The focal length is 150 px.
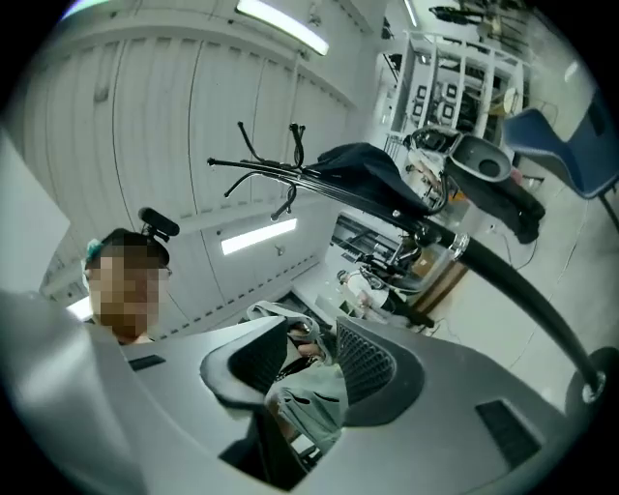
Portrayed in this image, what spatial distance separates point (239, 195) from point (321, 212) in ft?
6.276

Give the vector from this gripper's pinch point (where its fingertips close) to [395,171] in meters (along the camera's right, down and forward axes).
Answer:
(0.165, -0.187, 0.120)

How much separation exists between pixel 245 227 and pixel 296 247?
1417 mm

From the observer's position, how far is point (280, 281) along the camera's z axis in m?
3.142

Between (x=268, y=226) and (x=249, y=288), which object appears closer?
(x=268, y=226)

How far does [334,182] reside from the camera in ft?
0.983

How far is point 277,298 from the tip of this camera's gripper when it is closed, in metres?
3.243

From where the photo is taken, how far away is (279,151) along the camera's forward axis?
1755 millimetres

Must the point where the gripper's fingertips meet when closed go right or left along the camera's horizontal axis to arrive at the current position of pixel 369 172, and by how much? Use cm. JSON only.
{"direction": "right", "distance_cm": 11.9}

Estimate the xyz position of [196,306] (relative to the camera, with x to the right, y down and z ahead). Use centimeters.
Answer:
(-177.7, 98.5, 189.7)

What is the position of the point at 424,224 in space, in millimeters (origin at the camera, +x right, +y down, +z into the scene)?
(189, -34, 201)

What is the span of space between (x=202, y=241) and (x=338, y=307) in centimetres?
236.8

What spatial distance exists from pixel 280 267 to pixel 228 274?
1179mm

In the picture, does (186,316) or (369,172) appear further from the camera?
(186,316)

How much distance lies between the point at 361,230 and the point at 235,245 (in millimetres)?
4236

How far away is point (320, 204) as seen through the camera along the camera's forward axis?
3.035 m

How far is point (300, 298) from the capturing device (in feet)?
10.381

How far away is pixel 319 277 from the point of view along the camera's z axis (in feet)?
11.511

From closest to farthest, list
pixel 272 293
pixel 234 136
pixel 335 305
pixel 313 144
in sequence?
pixel 234 136
pixel 313 144
pixel 335 305
pixel 272 293

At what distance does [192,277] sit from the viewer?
1.670 m

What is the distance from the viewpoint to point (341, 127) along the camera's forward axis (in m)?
2.294

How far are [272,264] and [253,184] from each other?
161.9cm

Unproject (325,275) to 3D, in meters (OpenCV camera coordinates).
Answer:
(0.433, 0.751, 3.620)

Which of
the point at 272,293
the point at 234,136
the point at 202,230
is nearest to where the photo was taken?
the point at 234,136

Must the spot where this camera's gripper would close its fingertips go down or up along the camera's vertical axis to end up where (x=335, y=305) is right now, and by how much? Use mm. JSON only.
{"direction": "down", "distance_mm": 1045}

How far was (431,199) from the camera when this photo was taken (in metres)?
3.179

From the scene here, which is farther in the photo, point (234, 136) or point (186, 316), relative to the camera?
point (186, 316)
